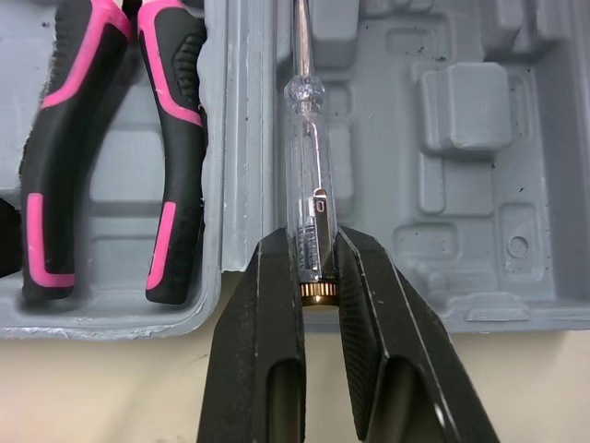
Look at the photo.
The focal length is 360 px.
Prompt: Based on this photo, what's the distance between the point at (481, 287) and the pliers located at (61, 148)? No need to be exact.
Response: 6 in

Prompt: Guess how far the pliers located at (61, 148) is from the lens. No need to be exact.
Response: 5 in

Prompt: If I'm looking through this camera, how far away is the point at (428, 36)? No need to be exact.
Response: 5 in

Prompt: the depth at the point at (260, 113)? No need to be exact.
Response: 5 in

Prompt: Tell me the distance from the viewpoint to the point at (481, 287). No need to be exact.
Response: 5 in

